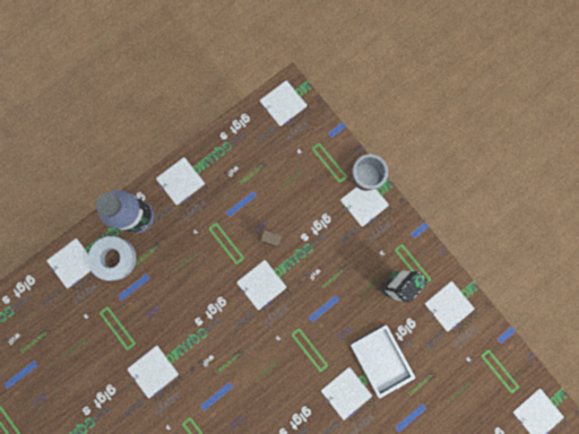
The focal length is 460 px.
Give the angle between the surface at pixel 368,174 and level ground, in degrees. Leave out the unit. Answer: 0
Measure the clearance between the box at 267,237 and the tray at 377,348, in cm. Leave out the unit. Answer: 19
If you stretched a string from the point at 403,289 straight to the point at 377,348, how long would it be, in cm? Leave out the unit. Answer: 16
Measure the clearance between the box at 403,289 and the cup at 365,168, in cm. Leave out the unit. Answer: 13
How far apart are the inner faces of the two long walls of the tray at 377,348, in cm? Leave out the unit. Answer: 6
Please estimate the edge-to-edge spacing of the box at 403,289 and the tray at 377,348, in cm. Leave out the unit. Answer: 4
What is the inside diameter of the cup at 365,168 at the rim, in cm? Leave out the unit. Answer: 5
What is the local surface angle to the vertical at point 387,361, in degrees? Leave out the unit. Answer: 90
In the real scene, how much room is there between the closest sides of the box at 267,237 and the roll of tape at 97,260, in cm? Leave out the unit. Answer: 20
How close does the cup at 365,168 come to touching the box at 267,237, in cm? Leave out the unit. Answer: 15
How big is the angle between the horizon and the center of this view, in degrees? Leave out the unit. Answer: 83
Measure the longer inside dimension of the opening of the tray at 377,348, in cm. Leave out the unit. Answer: 8
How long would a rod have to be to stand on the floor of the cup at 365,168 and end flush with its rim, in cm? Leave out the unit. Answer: 4
